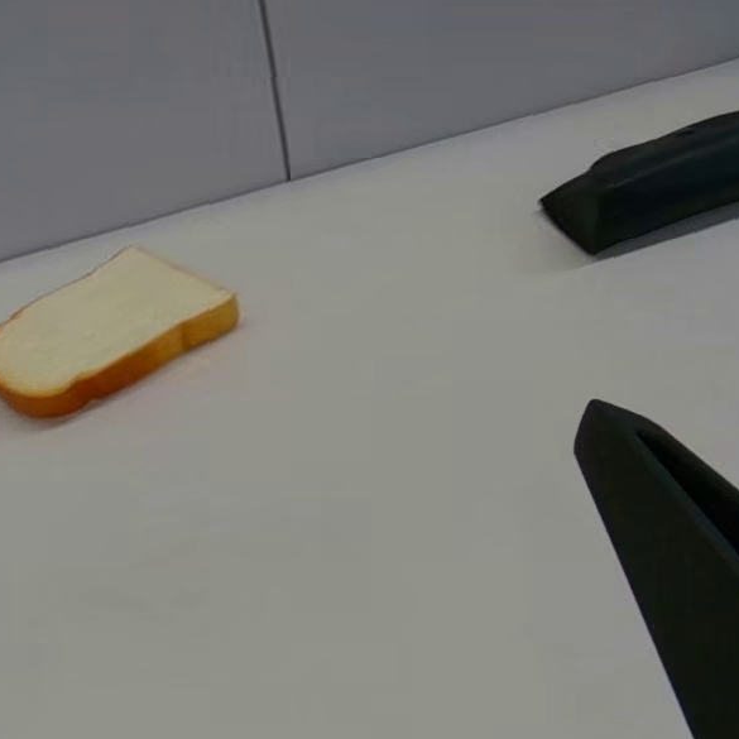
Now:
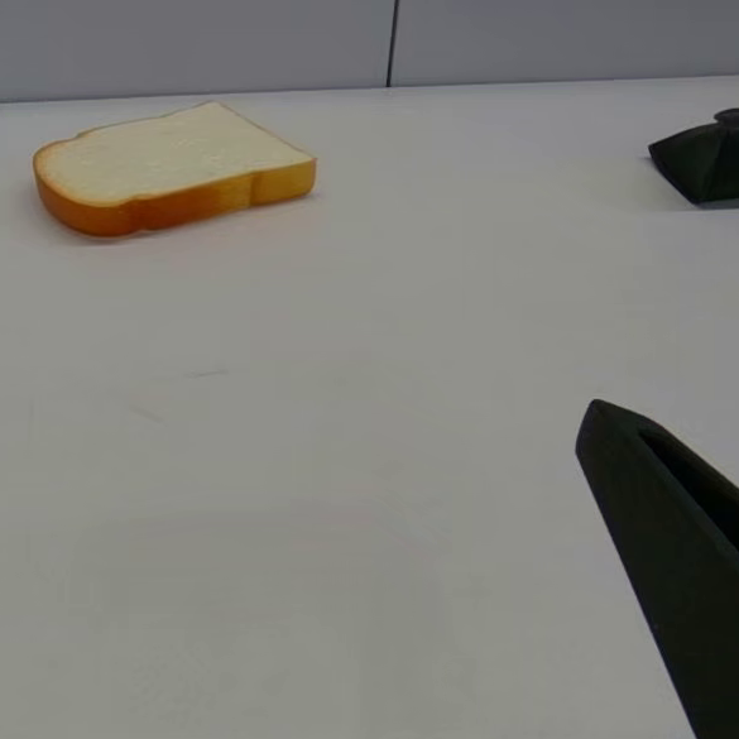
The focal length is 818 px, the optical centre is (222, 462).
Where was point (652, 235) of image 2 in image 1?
[558, 299]
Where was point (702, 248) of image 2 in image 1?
[606, 303]
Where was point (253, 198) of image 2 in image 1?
[186, 345]
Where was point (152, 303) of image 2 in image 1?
[115, 482]
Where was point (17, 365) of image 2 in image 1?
[5, 579]
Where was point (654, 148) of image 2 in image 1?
[544, 201]
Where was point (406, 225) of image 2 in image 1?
[331, 339]
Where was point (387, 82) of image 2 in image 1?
[288, 176]
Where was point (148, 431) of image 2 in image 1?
[137, 626]
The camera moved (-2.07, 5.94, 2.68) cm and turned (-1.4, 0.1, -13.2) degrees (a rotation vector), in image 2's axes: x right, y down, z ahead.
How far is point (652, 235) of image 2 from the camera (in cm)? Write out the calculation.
Match in image 1: (558, 299)
Lens distortion: small
Corrected for the turn = (558, 299) rotated by (1.4, -0.1, 13.2) degrees = (588, 360)
Parallax in y = 360 - 235 = 125 px
Pixels from centre = 360 - 462 = -102 px
Depth = (focal length · move down - pixels from centre · move ahead) / parallax = (818 · 5.94 - (-102) · 2.68) / 125 = (4858.92 - (-273.36)) / 125 = 5132.28 / 125 = 41.1 cm
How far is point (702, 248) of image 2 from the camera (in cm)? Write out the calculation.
Match in image 1: (606, 303)
Lens distortion: small
Corrected for the turn = (606, 303) rotated by (1.4, -0.1, 13.2) degrees = (634, 375)
Parallax in y = 375 - 248 = 127 px
Pixels from centre = 375 - 462 = -87 px
Depth = (focal length · move down - pixels from centre · move ahead) / parallax = (818 · 5.94 - (-87) · 2.68) / 127 = (4858.92 - (-233.16)) / 127 = 5092.08 / 127 = 40.1 cm
